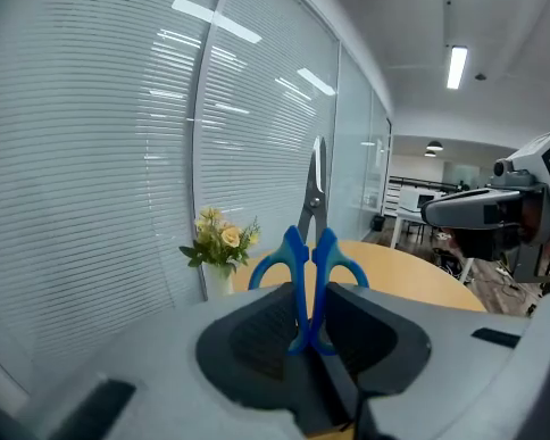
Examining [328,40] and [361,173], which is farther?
[361,173]

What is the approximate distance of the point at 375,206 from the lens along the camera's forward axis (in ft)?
9.432

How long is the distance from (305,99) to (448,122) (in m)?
3.384

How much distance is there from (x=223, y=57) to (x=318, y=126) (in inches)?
30.82

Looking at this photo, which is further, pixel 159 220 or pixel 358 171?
pixel 358 171

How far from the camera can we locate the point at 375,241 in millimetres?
2502

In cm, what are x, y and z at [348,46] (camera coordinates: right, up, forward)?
(61.4, 162.5, 103.0)

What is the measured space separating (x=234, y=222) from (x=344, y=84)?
152.1cm

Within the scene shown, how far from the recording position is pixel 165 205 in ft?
1.958

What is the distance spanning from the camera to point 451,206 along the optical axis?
0.108 m

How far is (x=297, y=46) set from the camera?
0.738 meters

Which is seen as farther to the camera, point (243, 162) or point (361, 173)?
point (361, 173)

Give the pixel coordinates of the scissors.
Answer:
(309, 264)

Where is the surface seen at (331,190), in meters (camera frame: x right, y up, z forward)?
(0.492, 0.258, 1.435)

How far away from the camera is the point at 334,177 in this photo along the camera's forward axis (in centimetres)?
143.1

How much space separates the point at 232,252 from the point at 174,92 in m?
0.587

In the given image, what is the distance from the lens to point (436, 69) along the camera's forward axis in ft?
4.942

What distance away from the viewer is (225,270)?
0.391 meters
